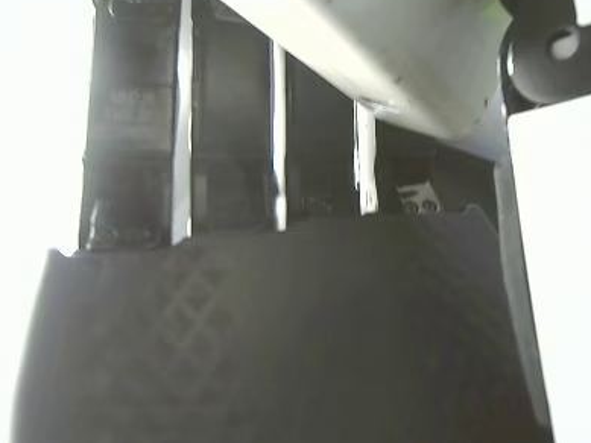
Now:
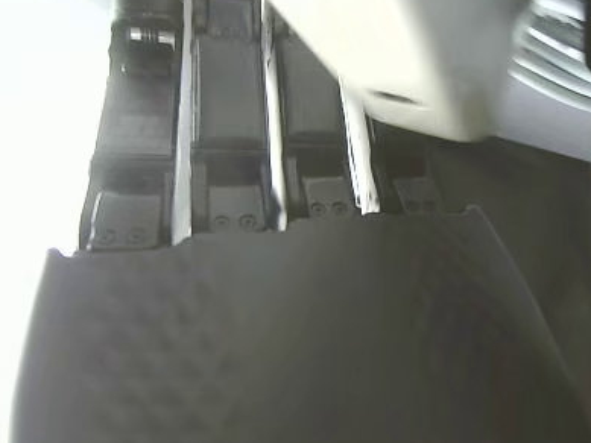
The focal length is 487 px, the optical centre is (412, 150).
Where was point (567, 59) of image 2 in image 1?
out of view
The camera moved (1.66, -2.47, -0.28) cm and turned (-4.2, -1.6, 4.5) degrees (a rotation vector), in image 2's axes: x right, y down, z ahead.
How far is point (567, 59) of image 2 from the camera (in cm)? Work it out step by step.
Match in image 1: out of view, so can't triangulate
Depth by eye: about 22.9 cm
